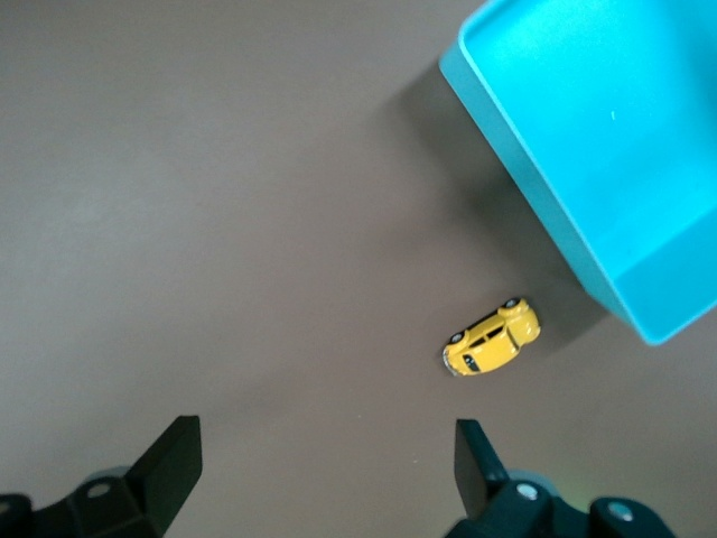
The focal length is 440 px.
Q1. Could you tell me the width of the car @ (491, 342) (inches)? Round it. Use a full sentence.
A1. A gripper closing on the car @ (491, 342) needs an opening of about 2 inches.

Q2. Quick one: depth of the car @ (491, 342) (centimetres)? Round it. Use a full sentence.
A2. The car @ (491, 342) lies at roughly 45 centimetres from the camera.

